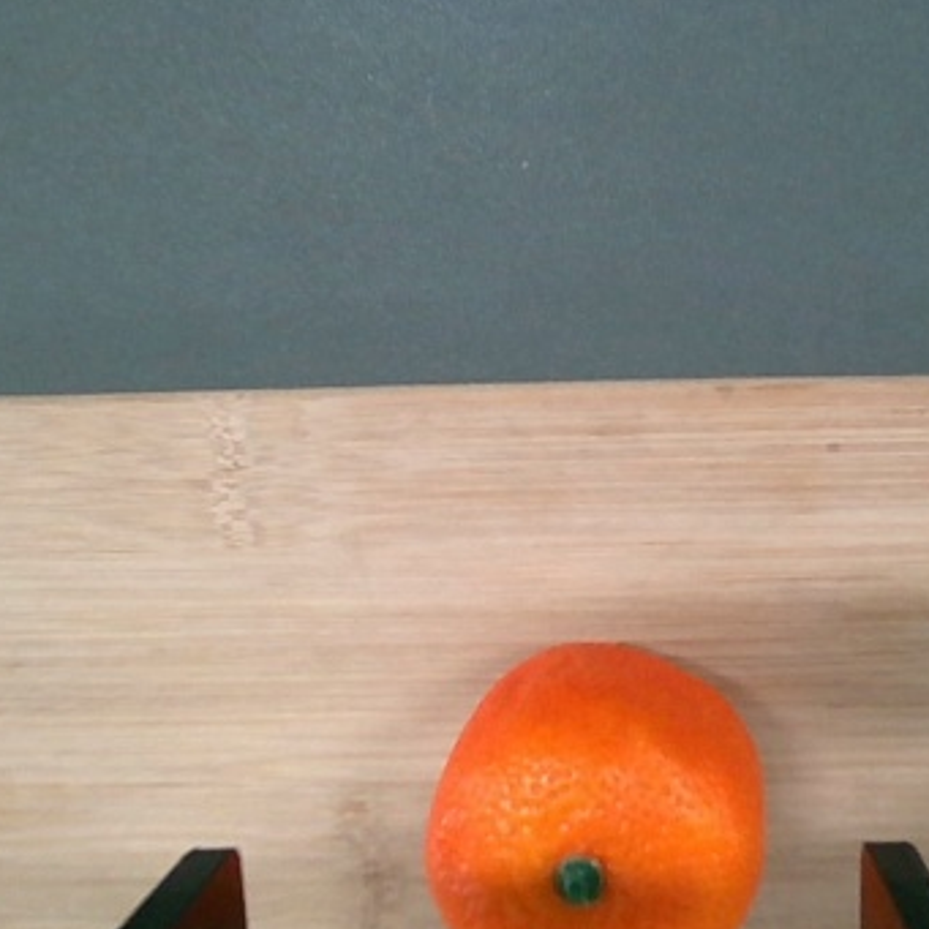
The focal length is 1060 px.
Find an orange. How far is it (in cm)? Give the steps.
Location: (595, 815)
Edge pixels: (426, 825), (766, 825)
Span in pixels = 766 - 426 = 340 px
Actual span: about 6.6 cm
Distance from the camera = focal length * actual span / span in pixels = 1060 * 6.6 / 340 = 20.6 cm
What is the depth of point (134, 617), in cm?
24.5
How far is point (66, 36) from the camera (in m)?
0.239
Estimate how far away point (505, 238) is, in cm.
24.2
